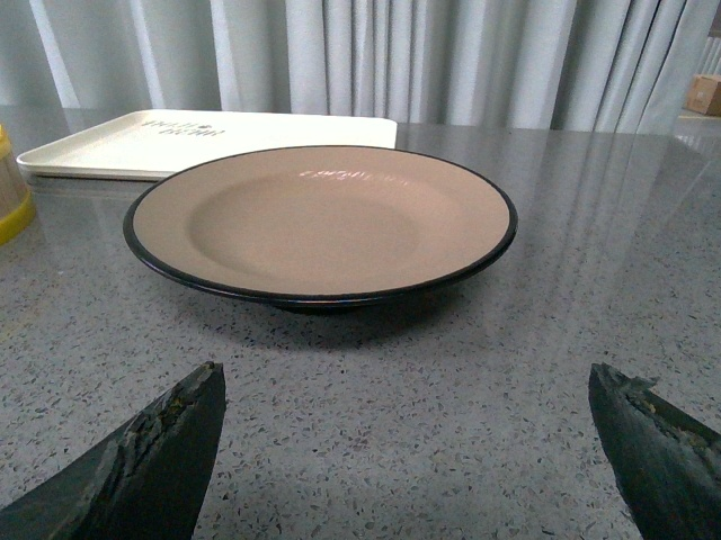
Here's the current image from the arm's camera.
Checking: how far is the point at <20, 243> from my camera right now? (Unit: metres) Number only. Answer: 0.323
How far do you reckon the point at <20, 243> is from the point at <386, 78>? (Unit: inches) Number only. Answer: 20.4
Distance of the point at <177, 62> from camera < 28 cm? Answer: no
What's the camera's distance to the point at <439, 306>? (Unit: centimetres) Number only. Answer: 26.0
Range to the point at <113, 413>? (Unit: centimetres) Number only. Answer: 18.8
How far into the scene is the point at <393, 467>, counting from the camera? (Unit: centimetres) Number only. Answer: 16.7
